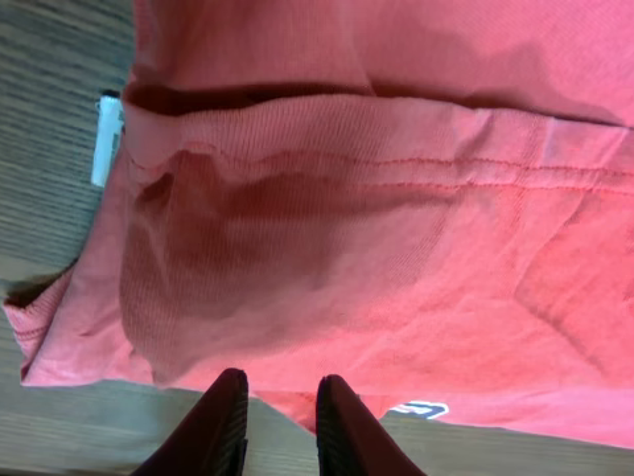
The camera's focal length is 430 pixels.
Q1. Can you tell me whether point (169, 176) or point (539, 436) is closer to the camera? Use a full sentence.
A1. Between point (169, 176) and point (539, 436), the lens is nearest to point (169, 176).

